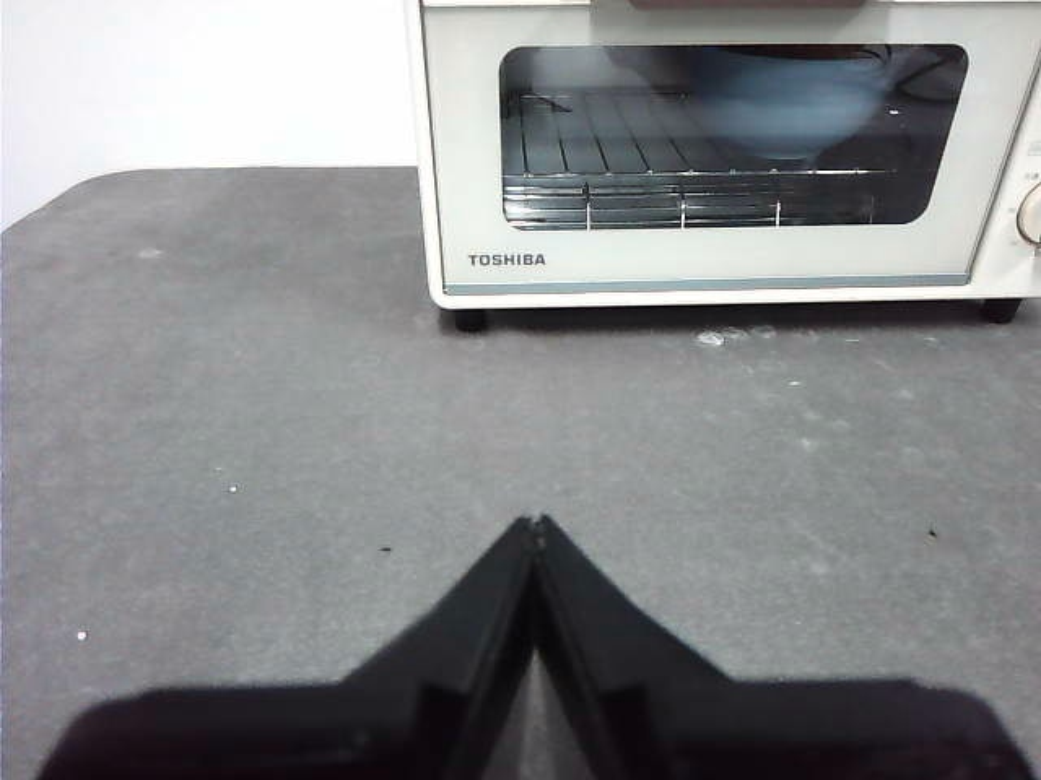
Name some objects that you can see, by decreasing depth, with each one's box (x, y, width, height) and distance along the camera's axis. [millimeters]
blue bowl: [688, 47, 202, 114], 360 mm
white toaster oven: [407, 0, 634, 320], 340 mm

